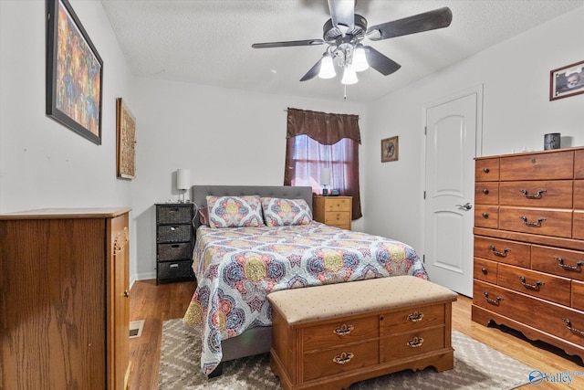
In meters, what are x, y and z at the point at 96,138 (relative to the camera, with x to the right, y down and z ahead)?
(-1.34, -0.39, 2.08)

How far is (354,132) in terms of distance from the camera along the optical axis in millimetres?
4750

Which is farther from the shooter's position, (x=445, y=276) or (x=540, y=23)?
(x=445, y=276)

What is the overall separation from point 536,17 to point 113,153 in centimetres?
367

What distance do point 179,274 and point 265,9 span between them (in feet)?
9.54

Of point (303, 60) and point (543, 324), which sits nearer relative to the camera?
point (543, 324)

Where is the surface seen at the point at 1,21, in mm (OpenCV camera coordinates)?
(-999, -596, 1043)

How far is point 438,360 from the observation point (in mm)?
1845

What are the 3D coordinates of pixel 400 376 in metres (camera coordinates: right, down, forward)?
(0.65, 1.09, 1.81)

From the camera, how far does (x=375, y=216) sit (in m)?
4.66

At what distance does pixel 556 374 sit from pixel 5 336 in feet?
8.86

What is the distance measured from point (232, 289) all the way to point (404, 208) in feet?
9.65

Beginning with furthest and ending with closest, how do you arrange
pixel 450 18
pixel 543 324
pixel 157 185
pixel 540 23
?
pixel 157 185 > pixel 540 23 > pixel 543 324 > pixel 450 18

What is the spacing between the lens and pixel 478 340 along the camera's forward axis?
2.26 metres

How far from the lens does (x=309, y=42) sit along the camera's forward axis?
2.20 m

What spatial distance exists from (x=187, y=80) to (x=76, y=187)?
2.54 m

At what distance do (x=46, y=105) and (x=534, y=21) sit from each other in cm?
344

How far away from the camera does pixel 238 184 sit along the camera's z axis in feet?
13.8

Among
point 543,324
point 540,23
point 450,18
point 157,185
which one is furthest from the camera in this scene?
point 157,185

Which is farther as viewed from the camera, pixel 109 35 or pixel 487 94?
pixel 487 94

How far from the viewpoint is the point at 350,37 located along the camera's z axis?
86.4 inches

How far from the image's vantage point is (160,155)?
3840 mm

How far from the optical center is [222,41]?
280cm
